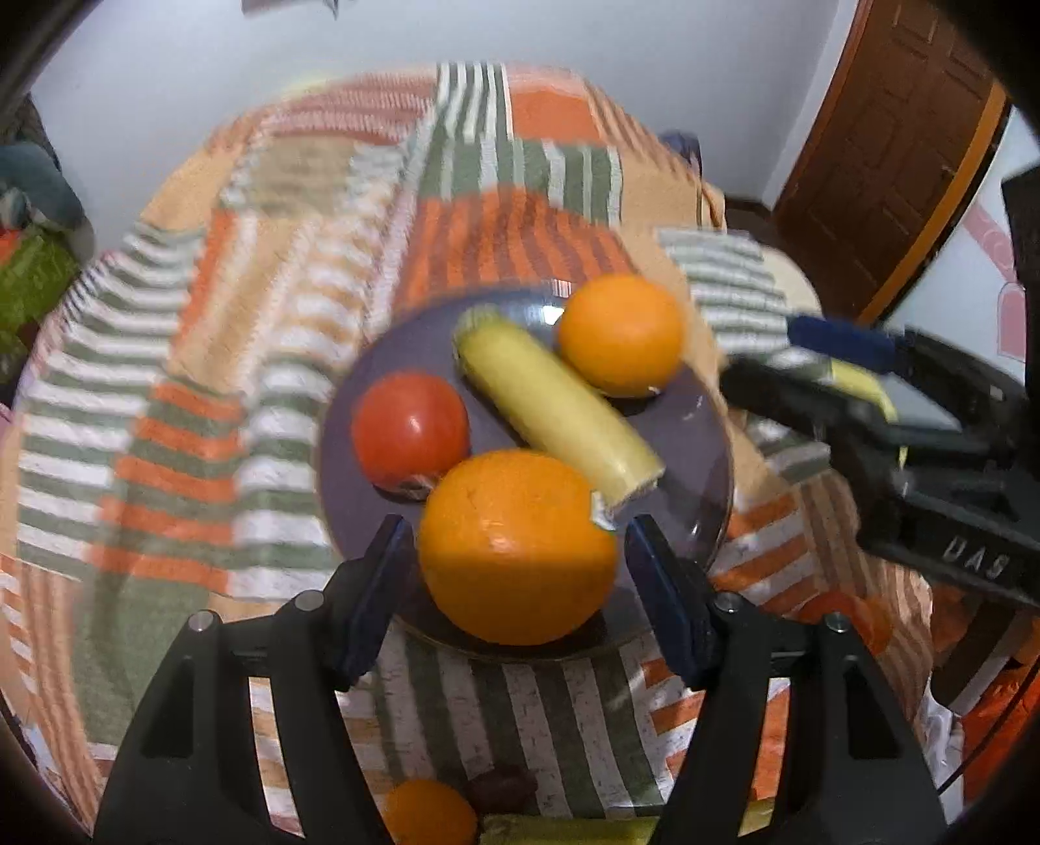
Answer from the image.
If you measured from the camera, would the tomato or the purple plate be closer?
the tomato
Before I pick it up, is the half banana wider than 6.7 centimetres? Reply YES or NO.
NO
In three-dimensional space, how far apart are the purple plate at (706, 455) and the half banana at (553, 407)?
8.1 centimetres
